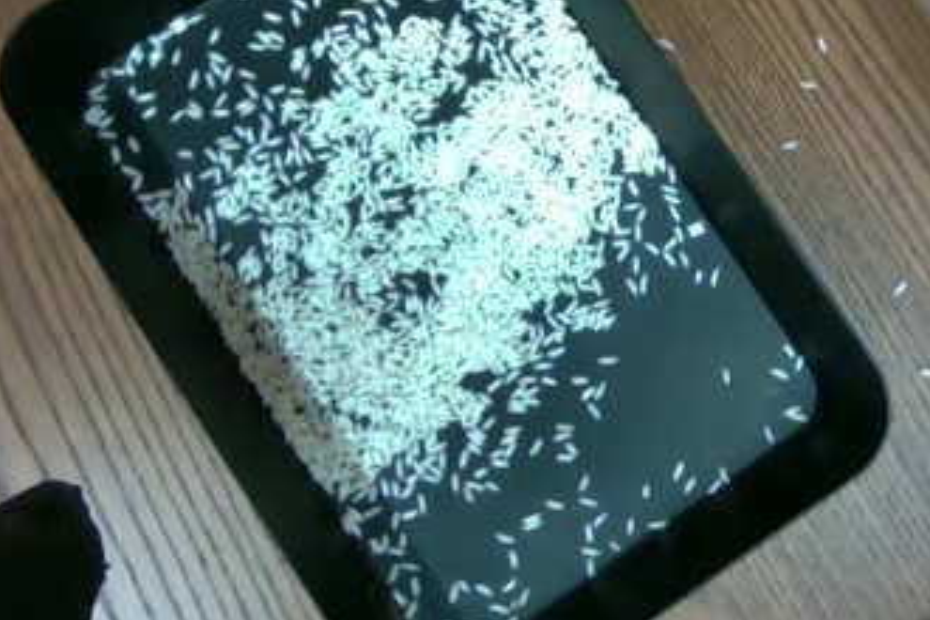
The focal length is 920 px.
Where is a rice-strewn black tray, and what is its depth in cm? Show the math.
Location: (683, 460)
Endpoints: (199, 412), (684, 88)
Size in pixels = sqrt((684 - 199)^2 + (412 - 88)^2) = 583 px
Actual size ≈ 19.9 cm
Distance = focal length * actual size / size in pixels = 920 * 19.9 / 583 = 31.4 cm
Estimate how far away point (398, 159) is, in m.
0.329
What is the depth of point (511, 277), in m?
0.326
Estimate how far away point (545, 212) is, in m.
0.328
